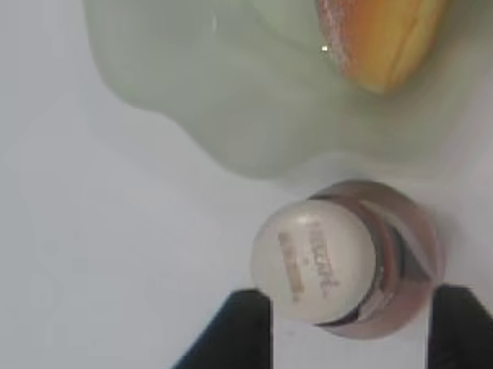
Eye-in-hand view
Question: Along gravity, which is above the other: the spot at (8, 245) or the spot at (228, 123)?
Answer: The spot at (228, 123)

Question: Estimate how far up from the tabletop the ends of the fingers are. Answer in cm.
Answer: Approx. 24.6 centimetres

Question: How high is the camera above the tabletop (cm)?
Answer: Approx. 36.8 centimetres

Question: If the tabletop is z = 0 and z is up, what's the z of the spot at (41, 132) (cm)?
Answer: Approx. 0.0 centimetres

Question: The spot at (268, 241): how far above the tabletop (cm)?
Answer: Approx. 16.7 centimetres

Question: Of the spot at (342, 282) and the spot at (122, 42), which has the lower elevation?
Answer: The spot at (122, 42)

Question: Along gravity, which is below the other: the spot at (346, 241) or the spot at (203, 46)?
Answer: The spot at (203, 46)

